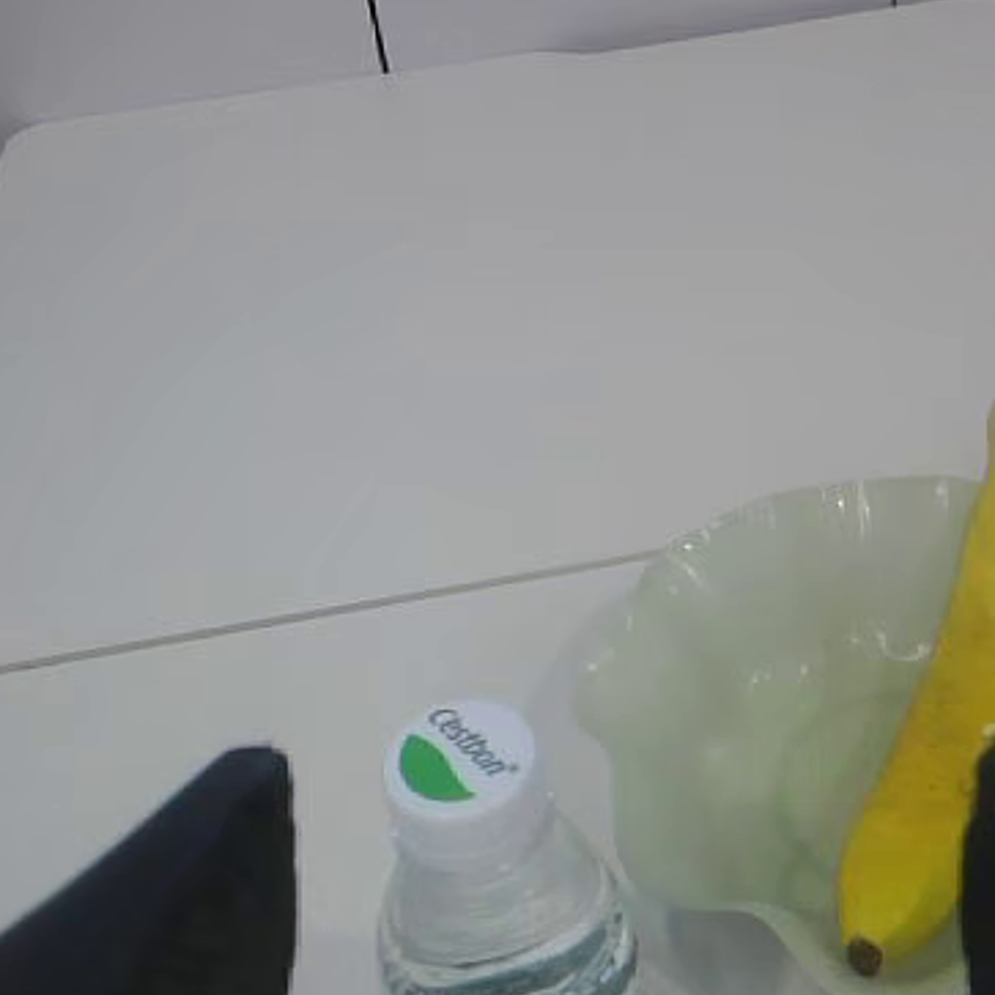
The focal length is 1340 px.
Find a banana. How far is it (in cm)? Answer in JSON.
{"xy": [979, 692], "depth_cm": 44.7}
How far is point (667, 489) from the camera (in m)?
0.611
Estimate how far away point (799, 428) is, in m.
0.640
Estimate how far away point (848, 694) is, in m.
0.495
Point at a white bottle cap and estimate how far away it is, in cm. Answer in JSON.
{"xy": [470, 801], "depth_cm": 25.2}
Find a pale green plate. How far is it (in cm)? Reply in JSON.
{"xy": [749, 681], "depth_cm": 49.1}
